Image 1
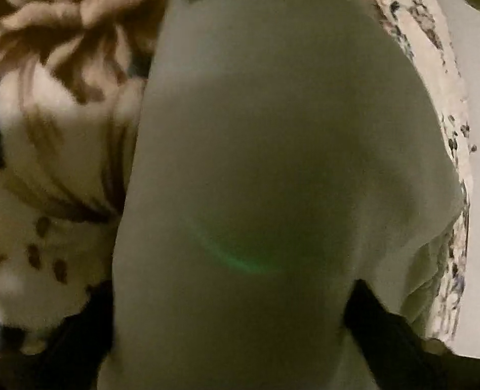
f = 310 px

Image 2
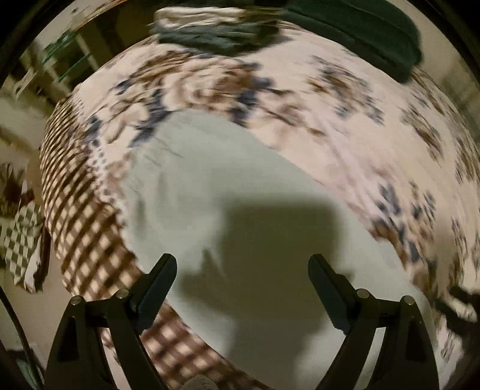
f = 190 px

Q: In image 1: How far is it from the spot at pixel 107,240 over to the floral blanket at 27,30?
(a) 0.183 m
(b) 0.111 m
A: b
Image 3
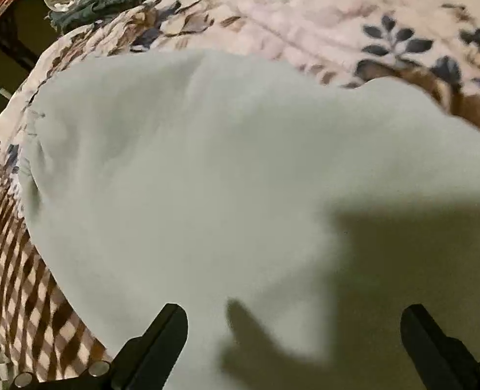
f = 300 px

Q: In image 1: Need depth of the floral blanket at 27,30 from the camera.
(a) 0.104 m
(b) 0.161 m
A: a
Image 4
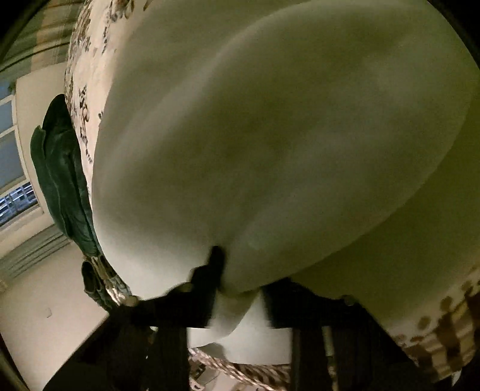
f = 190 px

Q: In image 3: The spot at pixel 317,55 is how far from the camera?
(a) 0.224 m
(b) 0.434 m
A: a
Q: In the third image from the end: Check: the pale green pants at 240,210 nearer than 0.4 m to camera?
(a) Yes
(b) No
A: a
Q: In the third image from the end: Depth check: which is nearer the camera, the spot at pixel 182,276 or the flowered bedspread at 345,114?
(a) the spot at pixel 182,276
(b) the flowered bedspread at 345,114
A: a
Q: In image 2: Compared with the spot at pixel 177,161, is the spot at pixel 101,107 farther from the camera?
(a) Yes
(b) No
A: a
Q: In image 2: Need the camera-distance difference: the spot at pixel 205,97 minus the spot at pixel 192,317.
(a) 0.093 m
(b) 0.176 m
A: a
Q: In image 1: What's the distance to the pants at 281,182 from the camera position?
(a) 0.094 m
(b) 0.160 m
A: a
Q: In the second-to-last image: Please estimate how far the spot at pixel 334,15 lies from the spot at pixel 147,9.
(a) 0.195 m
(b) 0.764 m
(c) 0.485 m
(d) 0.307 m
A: d
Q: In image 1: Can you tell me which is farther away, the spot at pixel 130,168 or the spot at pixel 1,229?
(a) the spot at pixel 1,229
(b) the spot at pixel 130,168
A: b
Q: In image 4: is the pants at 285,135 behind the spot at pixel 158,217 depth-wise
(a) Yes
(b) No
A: b
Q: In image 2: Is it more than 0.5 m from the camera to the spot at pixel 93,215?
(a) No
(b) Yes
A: a
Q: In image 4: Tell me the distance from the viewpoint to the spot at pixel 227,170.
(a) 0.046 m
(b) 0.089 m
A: b
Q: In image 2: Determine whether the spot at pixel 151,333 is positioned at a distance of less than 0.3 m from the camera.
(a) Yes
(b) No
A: a
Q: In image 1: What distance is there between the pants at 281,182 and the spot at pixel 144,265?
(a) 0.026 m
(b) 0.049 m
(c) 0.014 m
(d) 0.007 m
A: b
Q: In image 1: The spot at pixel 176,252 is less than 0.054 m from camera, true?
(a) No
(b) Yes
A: a
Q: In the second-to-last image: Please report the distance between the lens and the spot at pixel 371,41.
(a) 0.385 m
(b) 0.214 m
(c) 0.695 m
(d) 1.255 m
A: b
